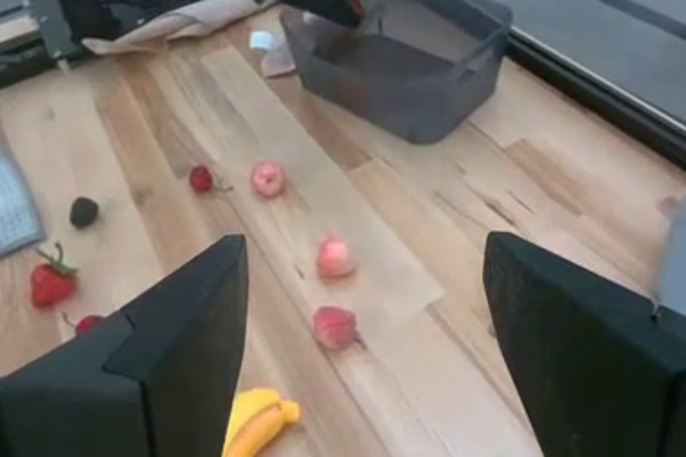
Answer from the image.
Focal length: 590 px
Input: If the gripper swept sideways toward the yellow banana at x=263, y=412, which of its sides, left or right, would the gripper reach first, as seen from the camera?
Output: Right.
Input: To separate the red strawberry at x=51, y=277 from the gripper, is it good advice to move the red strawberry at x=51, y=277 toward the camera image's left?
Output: Yes.
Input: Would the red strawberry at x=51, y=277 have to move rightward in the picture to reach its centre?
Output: Yes.
